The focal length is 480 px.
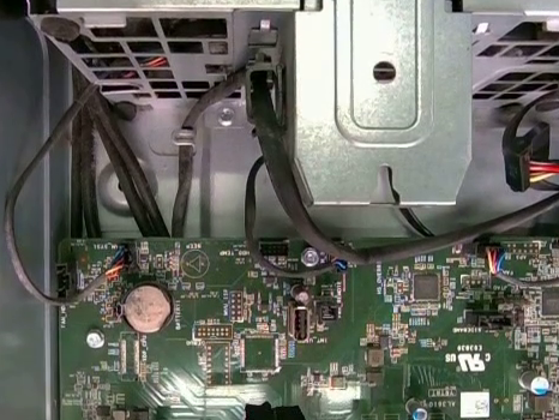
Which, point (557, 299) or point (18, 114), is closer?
point (18, 114)

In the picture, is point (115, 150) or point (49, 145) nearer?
point (49, 145)

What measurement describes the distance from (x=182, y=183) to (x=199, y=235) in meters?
0.026

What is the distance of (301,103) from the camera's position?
0.129 metres

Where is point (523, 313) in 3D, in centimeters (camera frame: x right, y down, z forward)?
(10.8, 4.6, 21.4)

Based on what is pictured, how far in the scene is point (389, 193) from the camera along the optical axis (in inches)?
5.20

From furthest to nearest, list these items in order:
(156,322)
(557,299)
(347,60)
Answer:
(557,299)
(156,322)
(347,60)

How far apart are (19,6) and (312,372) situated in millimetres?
181

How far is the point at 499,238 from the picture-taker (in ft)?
0.711

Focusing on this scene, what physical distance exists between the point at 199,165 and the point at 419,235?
108mm

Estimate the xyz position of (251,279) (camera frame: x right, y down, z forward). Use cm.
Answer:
(-1.3, 3.0, 20.6)

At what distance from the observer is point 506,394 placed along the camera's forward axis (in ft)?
0.701

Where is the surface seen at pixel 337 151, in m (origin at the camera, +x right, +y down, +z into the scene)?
(0.015, -0.015, 0.129)

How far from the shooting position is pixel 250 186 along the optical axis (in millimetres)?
216

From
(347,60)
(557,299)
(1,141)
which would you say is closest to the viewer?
(347,60)

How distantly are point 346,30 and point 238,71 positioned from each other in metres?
0.055

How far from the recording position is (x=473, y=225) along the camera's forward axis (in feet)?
0.754

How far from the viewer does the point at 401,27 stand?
13.2 cm

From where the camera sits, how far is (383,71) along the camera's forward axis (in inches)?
5.19

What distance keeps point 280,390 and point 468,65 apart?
0.483 feet

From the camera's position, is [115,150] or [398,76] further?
[115,150]

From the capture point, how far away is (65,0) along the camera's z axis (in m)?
0.127

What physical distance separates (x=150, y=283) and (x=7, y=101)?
0.289 ft
